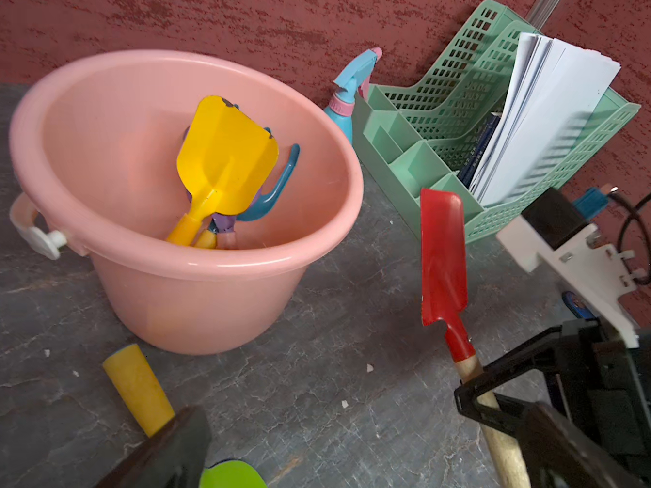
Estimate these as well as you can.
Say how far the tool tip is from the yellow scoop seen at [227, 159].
24.9 cm
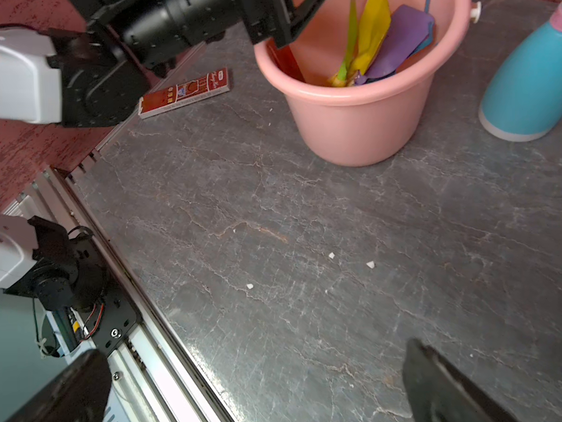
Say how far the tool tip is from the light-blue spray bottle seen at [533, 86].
41.8 cm
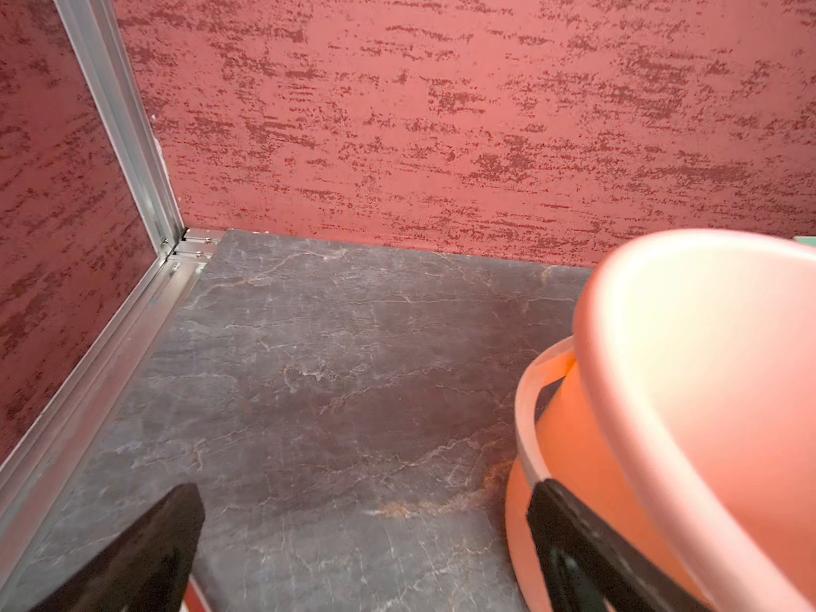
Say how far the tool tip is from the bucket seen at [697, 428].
23.5 cm
